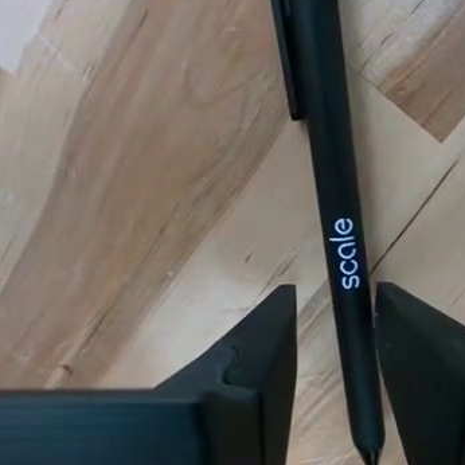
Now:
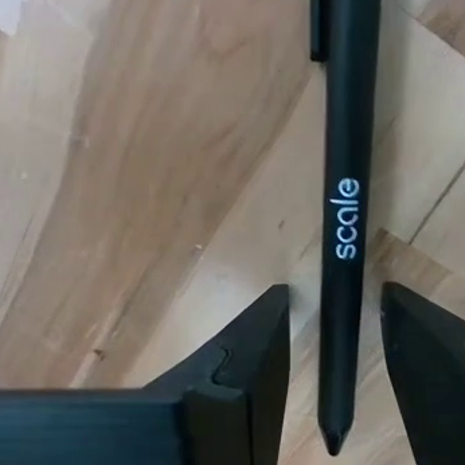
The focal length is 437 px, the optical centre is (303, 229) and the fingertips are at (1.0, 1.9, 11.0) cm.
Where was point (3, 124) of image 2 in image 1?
out of view
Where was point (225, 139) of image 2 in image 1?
[201, 178]
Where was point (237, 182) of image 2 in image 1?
[210, 217]
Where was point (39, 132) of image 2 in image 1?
[29, 160]
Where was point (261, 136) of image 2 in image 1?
[234, 178]
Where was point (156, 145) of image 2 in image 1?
[138, 180]
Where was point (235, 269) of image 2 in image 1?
[203, 297]
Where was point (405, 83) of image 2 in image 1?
[365, 142]
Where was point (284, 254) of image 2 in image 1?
[249, 285]
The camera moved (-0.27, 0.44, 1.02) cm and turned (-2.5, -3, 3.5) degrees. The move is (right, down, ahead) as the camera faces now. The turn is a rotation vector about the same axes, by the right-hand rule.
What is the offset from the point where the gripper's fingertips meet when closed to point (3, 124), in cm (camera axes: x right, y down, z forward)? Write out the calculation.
Match in image 1: out of view, so can't triangulate
Depth ≈ 9.4 cm
Right of the camera = (x - centre x) · depth / focal length = (3 - 303) · 9.4 / 437 = -6.5 cm
Down from the camera = (y - centre y) · depth / focal length = (124 - 229) · 9.4 / 437 = -2.3 cm
From the fingertips = (right, down, depth) - fingertips = (-6.5, -2.3, 9.4) - (1.0, 1.9, 11.0) = (-7.5, -4.2, -1.6) cm
Between the fingers? no
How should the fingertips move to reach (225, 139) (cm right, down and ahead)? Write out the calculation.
Match in image 1: (201, 178)
Lens distortion: small
Without the rotation = (201, 178) rotated by (2.5, 3, -3.5) degrees = (221, 165)
Shift in y = 165 - 139 = 26 px
Pixels from centre = 165 - 229 = -64 px
Depth = (focal length · move down - pixels from centre · move ahead) / shift = (437 · 0.44 - (-64) · 1.02) / 26 = (192.28 - (-65.28)) / 26 = 257.56 / 26 = 9.9 cm
Right of the camera = (x - centre x) · depth / focal length = (225 - 303) · 9.9 / 437 = -1.8 cm
Down from the camera = (y - centre y) · depth / focal length = (139 - 229) · 9.9 / 437 = -2.0 cm
From the fingertips = (right, down, depth) - fingertips = (-1.8, -2.0, 9.9) - (1.0, 1.9, 11.0) = (-2.8, -3.9, -1.1) cm
Between the fingers? no
